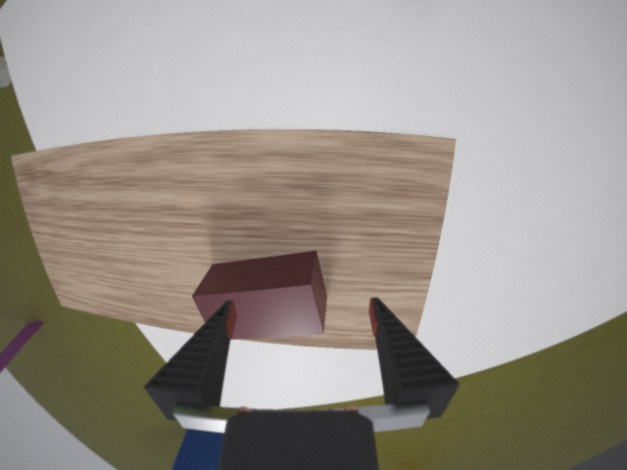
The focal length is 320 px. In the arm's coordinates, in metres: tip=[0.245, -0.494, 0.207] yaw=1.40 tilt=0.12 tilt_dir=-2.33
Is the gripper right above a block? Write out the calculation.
Block: at (267, 295)
Spot straight below the gripper: (319, 211)
Error right in the picture ~ -0.036 m
Error up in the picture ~ -0.047 m
Picture right, in the arm's axes = (cos(yaw), sin(yaw)) = (cos(1.40), sin(1.40)) = (0.170, 0.985)
Picture up, in the arm's axes = (-sin(yaw), cos(yaw)) = (-0.985, 0.170)
Move = error right * picture right + error up * picture up = -0.036 * (0.170, 0.985) + (-0.047) * (-0.985, 0.170) = (0.040, -0.043) m
Target = tip + move = (0.245, -0.494) + (0.040, -0.043) = (0.285, -0.537) m
Distance to move = sqrt(0.040**2 + (-0.043)**2) = 0.059 m
Lined up (within 0.02 m)? 0.059 >= 0.02, so no
